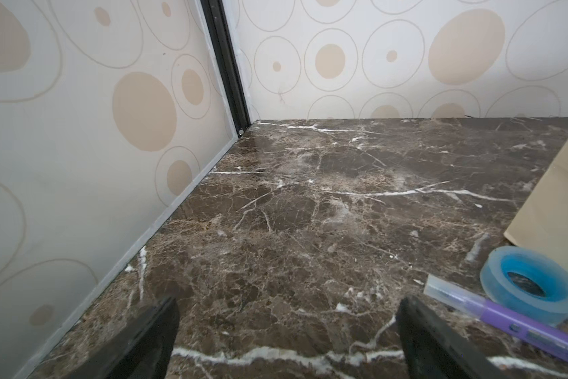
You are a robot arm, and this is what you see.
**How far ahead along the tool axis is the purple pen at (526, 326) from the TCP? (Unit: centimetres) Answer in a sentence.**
To be level with the purple pen at (526, 326), the gripper must still advance 2.8cm.

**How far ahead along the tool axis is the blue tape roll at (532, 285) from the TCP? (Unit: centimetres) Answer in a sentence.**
To be level with the blue tape roll at (532, 285), the gripper must still advance 5.8cm.

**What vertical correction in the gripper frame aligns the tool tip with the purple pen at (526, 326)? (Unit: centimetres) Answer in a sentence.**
The up/down move of the end effector in its own frame that lines it up with the purple pen at (526, 326) is 5.9cm down.

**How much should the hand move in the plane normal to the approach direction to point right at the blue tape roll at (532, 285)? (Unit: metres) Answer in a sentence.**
To line the gripper up with the blue tape roll at (532, 285) in its own frame, it should move 0.189m to the right and 0.058m down.

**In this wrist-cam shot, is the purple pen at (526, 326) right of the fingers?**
yes

